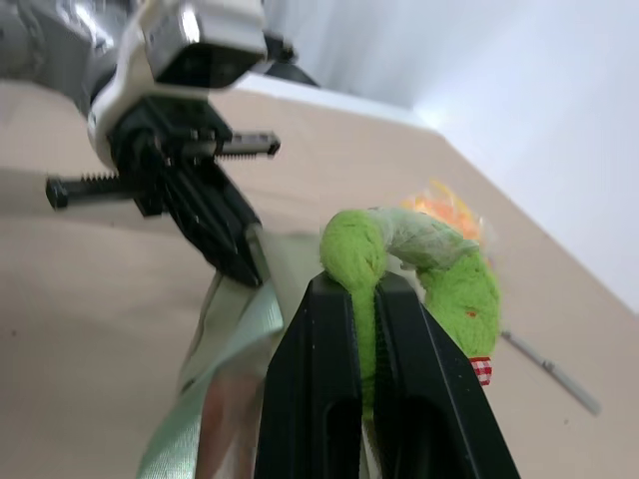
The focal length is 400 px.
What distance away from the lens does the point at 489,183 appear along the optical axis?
701 mm

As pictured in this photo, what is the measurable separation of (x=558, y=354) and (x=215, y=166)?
1.264 ft

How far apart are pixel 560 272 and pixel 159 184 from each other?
0.558 meters

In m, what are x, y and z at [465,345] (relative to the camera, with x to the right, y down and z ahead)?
(0.042, 0.029, 0.107)

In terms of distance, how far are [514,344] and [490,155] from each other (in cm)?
42.2

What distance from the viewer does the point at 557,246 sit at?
2.004 ft

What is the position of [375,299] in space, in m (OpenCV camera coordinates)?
(0.012, 0.012, 0.079)

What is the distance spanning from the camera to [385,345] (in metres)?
0.068

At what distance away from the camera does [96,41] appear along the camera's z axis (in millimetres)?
199

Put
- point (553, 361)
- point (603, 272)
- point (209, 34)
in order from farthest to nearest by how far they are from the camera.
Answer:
point (603, 272) → point (553, 361) → point (209, 34)

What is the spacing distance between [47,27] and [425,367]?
0.813ft

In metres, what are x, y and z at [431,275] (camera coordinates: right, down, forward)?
(0.034, 0.011, 0.114)

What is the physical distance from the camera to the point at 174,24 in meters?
0.146

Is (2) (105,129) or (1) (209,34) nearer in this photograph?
(1) (209,34)

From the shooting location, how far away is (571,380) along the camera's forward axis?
365 millimetres

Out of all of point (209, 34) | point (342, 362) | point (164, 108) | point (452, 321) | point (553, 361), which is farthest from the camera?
point (553, 361)

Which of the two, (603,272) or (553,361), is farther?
(603,272)

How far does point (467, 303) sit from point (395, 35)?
3.050 ft

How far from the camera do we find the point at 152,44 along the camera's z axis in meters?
0.158

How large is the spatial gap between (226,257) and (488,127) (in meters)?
0.670

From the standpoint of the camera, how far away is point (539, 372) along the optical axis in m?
0.362

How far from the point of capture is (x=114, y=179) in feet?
0.617

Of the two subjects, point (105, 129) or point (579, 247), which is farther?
point (579, 247)
